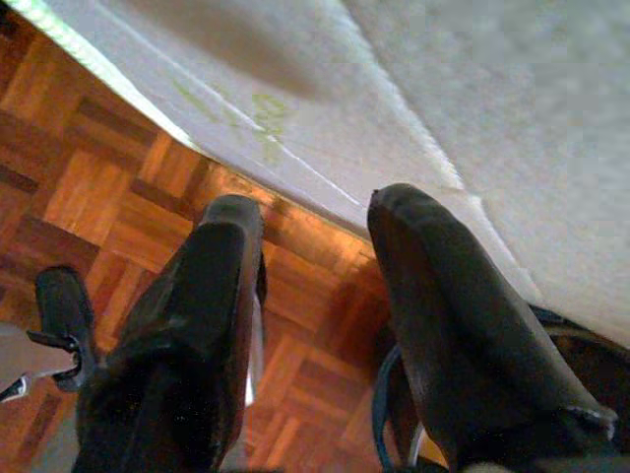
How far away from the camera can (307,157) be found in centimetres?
22.4

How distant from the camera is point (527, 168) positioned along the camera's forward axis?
102 mm

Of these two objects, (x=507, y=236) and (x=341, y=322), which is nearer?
(x=507, y=236)

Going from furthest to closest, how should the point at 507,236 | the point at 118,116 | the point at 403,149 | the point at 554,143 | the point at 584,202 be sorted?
the point at 118,116 > the point at 507,236 > the point at 403,149 > the point at 584,202 > the point at 554,143

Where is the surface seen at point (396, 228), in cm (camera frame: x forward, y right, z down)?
(9.4, 1.9, -0.1)

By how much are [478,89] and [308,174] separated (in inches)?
8.21

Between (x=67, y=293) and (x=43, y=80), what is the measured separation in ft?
1.11

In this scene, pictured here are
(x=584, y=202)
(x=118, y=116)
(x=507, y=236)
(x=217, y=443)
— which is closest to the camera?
(x=217, y=443)

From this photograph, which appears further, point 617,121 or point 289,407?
point 289,407

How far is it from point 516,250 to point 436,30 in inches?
6.41

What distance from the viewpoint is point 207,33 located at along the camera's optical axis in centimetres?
11.9

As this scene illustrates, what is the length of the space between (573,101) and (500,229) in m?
0.10

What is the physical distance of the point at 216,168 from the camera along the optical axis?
64.4 centimetres

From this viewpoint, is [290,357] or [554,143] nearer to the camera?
[554,143]

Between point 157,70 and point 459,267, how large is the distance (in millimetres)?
207

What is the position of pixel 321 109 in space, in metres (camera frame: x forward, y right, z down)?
(0.135, 0.001, -0.042)

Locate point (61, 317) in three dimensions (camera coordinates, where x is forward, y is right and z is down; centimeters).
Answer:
(63.1, -41.4, 13.7)

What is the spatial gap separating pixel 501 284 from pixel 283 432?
0.76m

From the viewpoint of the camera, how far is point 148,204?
648 mm

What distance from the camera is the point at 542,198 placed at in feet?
0.40

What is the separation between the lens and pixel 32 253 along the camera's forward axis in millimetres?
648

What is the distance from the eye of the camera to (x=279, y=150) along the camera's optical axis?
0.25m

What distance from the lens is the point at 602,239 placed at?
0.13 meters
